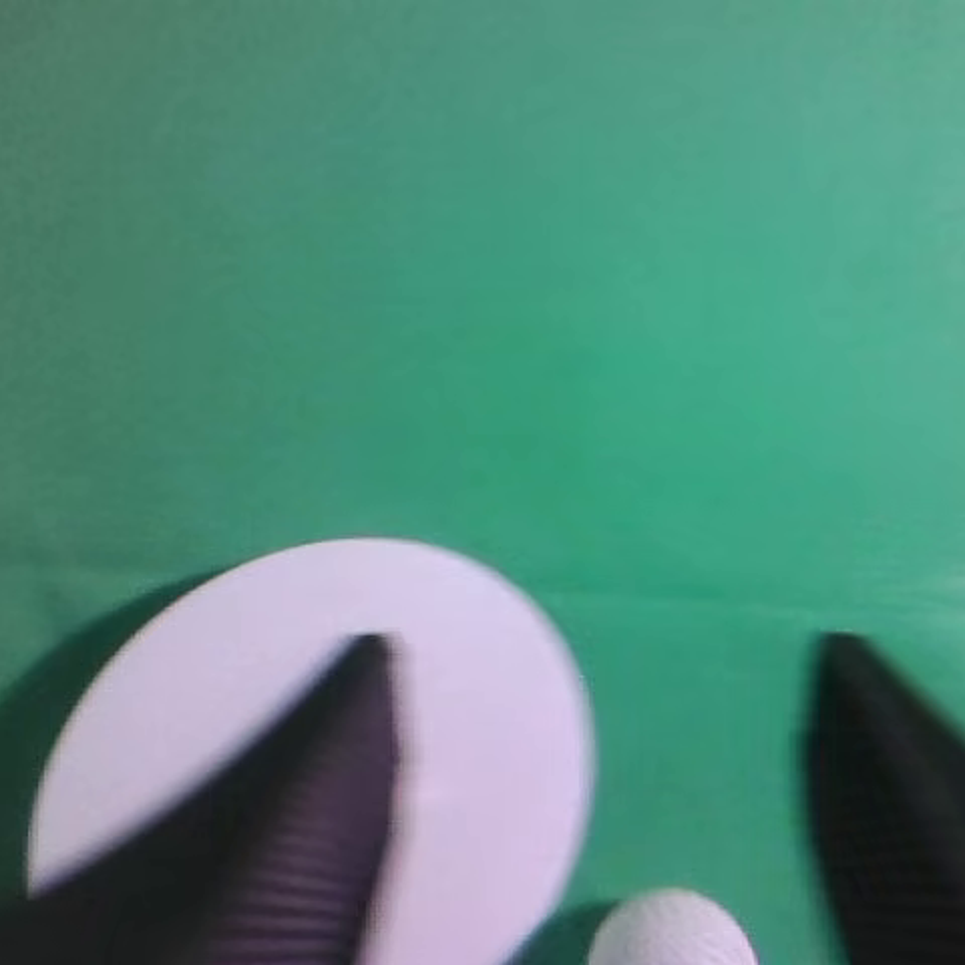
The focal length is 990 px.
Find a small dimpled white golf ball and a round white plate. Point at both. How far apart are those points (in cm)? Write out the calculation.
Small dimpled white golf ball: pixel (672, 925), depth ≈ 25.1 cm
Round white plate: pixel (495, 714), depth ≈ 24.3 cm
Difference in the image plane ≈ 7.0 cm
Depth difference = 25.1 - 24.3 = 0.8 cm
Straight-line distance = √(difference in the image plane² + depth difference²) = √(7.0² + 0.8²) = 7.0 cm
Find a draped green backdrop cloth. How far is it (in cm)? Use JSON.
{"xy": [762, 322], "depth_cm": 27.1}
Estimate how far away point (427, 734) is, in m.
0.24
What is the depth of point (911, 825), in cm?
8.4
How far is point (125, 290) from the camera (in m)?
0.23
